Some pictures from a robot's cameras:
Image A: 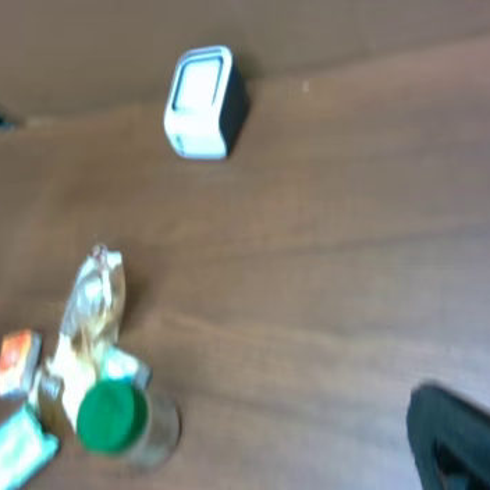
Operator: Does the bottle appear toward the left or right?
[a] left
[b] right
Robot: a
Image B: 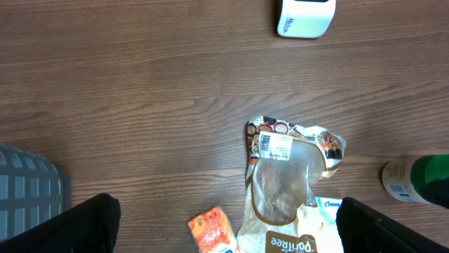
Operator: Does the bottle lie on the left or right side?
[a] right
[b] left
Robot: a
